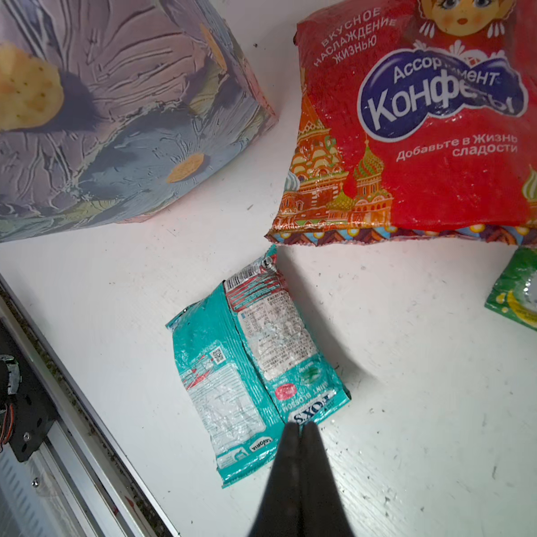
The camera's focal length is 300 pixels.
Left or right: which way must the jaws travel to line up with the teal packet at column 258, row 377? Left.
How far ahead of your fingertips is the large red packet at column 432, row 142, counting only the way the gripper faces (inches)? 7 in.
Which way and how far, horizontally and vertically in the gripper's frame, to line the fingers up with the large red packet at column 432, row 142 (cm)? 9 cm to the right; 6 cm up.
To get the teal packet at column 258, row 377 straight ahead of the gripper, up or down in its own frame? Down.
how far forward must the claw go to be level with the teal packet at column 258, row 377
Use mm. 118 mm.
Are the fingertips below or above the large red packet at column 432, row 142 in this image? Below.
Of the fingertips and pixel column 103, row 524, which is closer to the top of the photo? The fingertips.
